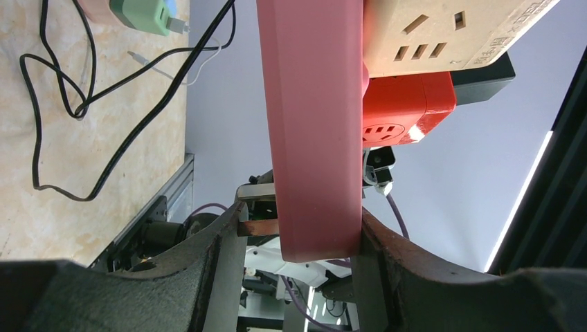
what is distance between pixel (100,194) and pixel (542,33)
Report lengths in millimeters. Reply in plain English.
Somewhere around 959 mm.
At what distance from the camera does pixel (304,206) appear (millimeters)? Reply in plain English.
Estimated at 103 mm.
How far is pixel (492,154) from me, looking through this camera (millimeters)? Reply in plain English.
Roughly 815 mm.
